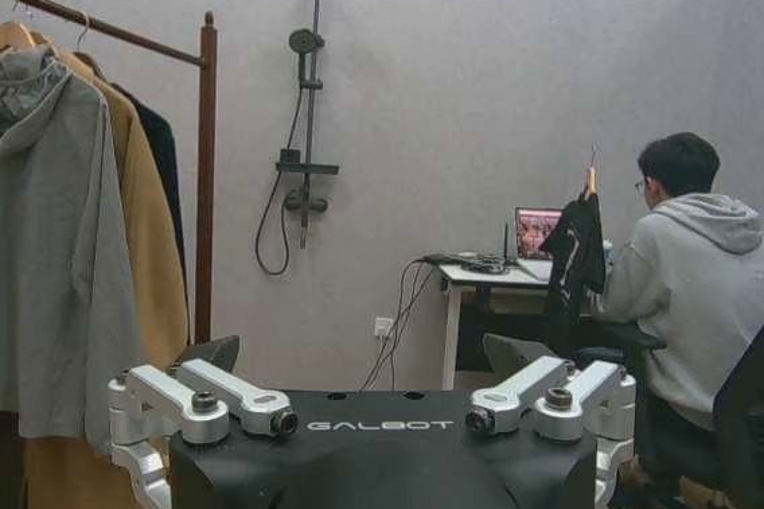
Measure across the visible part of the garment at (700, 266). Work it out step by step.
Actual span ≈ 54.0 cm
Edges: (647, 377), (733, 199)
Span in pixels = √((733 − 647)² + (377 − 199)²) = 198 px
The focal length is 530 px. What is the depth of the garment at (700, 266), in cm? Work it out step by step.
Depth = focal length × actual span ÷ span in pixels = 530 × 54.0 ÷ 198 = 144.5 cm
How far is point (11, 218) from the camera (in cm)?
97.0
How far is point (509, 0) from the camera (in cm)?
234.4
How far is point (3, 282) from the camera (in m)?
0.98
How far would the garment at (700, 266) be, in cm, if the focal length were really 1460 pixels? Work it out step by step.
Depth = focal length × actual span ÷ span in pixels = 1460 × 54.0 ÷ 198 = 398.2 cm
